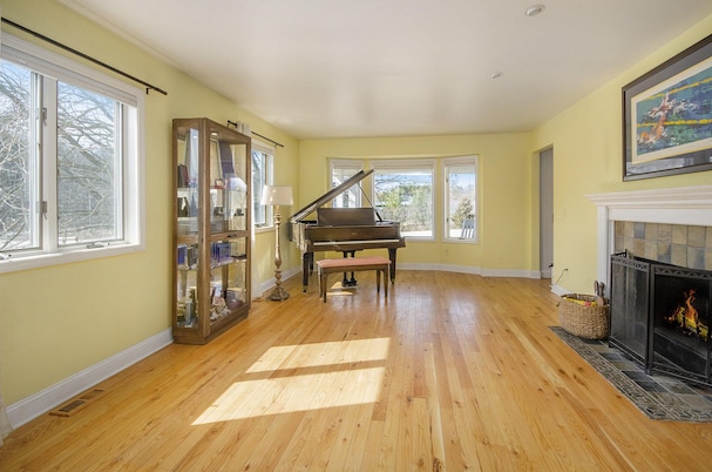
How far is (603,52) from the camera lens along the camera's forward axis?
3.14 m

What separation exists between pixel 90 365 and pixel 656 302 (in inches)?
158

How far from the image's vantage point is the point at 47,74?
2281mm

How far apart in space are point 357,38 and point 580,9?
1.50m

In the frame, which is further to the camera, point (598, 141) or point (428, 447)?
point (598, 141)

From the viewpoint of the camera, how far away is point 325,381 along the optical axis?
263 cm

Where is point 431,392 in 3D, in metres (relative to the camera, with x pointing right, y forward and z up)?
(0.48, 2.43, -1.00)

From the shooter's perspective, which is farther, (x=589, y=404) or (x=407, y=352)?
(x=407, y=352)

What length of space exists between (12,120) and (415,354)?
9.96 ft

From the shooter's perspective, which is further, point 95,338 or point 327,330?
point 327,330

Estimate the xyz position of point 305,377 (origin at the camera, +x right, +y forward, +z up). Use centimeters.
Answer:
(-35, 269, -100)

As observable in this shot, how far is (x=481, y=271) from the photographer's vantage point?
22.0ft

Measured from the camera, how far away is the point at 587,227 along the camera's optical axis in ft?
14.3

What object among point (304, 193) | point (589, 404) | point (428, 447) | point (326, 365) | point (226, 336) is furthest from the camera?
point (304, 193)

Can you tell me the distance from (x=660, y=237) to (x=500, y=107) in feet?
8.49

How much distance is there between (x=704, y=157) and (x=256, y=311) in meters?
4.26

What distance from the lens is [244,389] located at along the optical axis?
251cm

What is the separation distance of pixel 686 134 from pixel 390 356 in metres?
2.74

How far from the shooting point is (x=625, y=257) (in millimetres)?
3163

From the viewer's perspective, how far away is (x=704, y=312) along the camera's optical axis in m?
2.50

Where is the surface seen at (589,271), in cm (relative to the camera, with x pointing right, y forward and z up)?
(267, 431, -41)

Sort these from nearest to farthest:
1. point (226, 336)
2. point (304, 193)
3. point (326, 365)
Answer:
point (326, 365), point (226, 336), point (304, 193)

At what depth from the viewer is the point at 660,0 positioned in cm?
236
